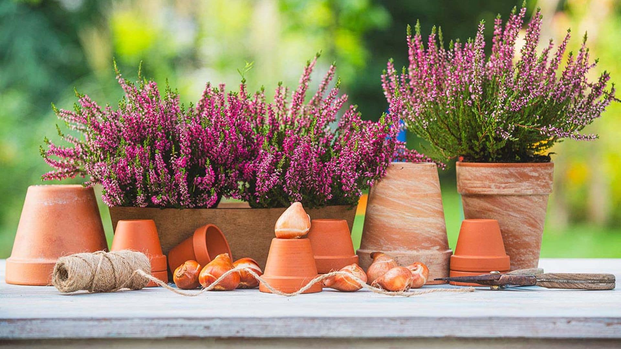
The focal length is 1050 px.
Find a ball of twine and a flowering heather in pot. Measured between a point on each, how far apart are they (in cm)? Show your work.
Ball of twine: pixel (101, 270), depth ≈ 114.6 cm
Flowering heather in pot: pixel (495, 94), depth ≈ 126.0 cm
Offset across the image ≈ 49.3 cm
Depth offset = 126.0 − 114.6 = 11.4 cm
Straight-line distance = √(offset across the image² + depth offset²) = √(49.3² + 11.4²) = 50.6 cm
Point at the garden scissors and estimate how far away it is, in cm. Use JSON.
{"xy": [539, 279], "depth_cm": 118.8}
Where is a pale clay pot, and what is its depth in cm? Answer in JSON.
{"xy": [407, 219], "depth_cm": 125.9}
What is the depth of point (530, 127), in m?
1.233
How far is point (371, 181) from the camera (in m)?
1.264
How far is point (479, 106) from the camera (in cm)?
124.5
